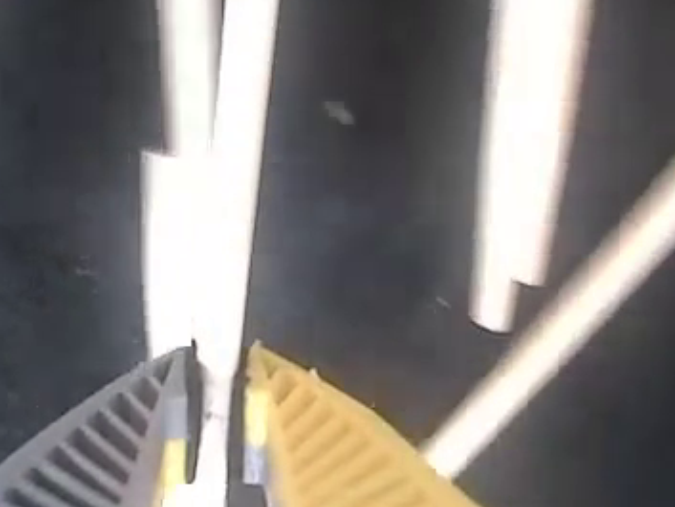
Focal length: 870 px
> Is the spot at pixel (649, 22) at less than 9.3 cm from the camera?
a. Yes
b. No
b
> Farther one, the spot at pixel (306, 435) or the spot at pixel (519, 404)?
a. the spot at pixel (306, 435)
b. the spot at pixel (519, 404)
b
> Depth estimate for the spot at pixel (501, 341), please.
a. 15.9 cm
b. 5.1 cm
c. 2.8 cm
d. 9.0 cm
a
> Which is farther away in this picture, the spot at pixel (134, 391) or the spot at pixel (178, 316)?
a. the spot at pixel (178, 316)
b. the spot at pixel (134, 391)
a
